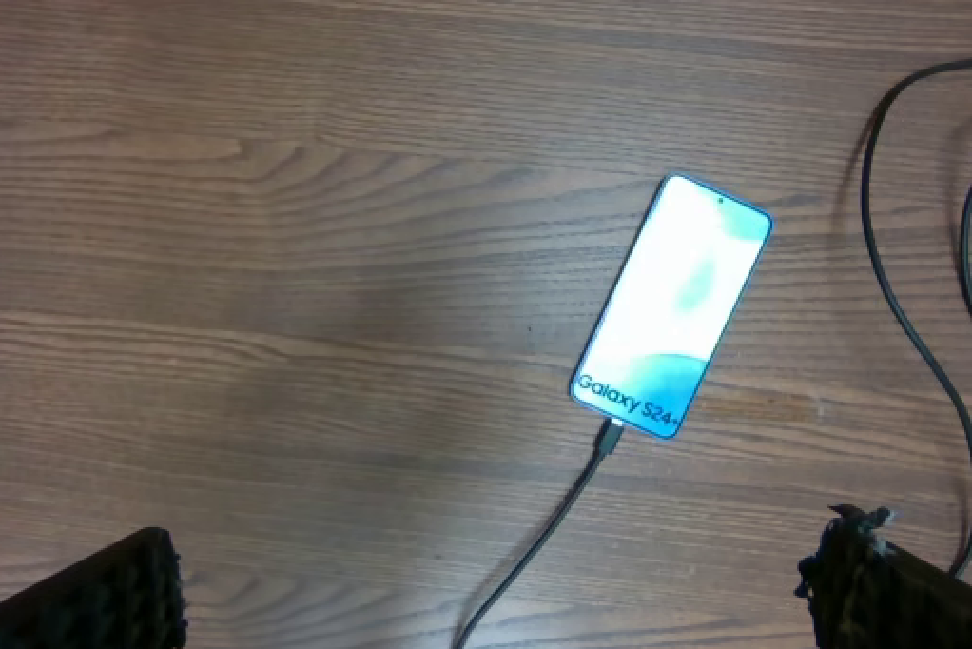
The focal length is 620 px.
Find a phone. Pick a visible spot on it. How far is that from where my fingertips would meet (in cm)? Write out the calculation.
Where the fingertips would meet: pixel (473, 563), depth ≈ 9.5 cm
Phone: pixel (695, 254), depth ≈ 39.0 cm
Ahead = object depth − fingertip depth = 39.0 − 9.5 = 29.5 cm
Right of the fingertips ≈ 13.7 cm
Down from the fingertips ≈ -9.1 cm
Distance = √(ahead² + right² + down²) = √(29.5² + 13.7² + (-9.1)²) = 33.8 cm
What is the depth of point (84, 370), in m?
0.401
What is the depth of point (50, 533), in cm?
40.8
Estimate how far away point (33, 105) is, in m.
0.392
